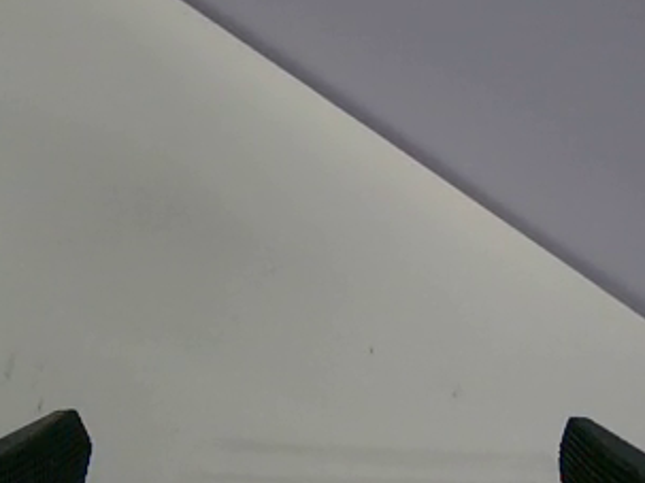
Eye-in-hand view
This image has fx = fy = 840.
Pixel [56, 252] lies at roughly 47.2cm from the camera.
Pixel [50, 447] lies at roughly 13.2cm from the camera.
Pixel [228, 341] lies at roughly 52.0cm from the camera.
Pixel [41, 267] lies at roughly 46.6cm from the camera.
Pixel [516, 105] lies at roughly 52.9cm from the camera.
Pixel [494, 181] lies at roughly 62.3cm from the camera.
